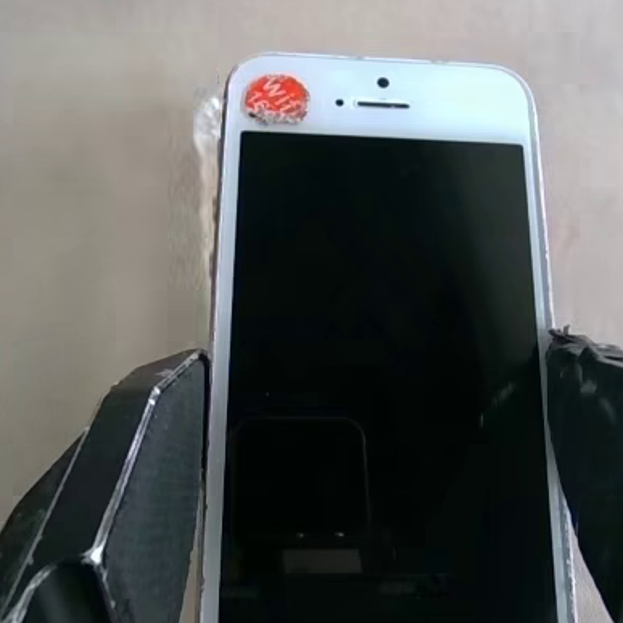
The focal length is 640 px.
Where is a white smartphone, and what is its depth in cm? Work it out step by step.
Position in the image: (448, 573)
Opposite edges: (213, 378), (543, 378)
Size in pixels = 543 - 213 = 330 px
True size ~ 5.2 cm
Distance from the camera = focal length * true size / size in pixels = 640 * 5.2 / 330 = 10.1 cm
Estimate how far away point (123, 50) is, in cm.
15.9
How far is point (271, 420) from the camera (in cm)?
9.7
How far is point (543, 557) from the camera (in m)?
0.093
